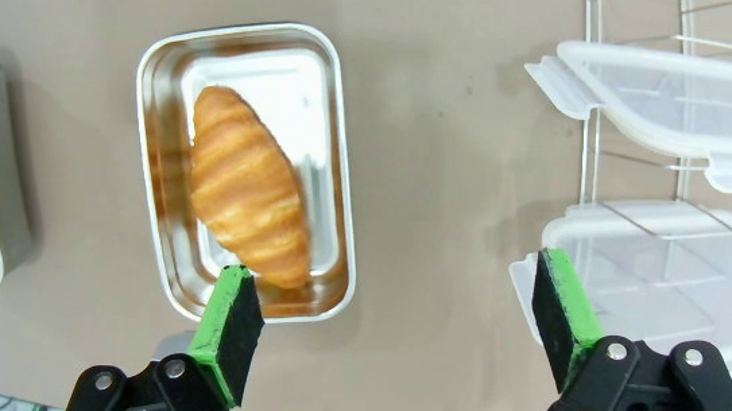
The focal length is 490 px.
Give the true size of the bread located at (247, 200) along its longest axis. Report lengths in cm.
13.6 cm

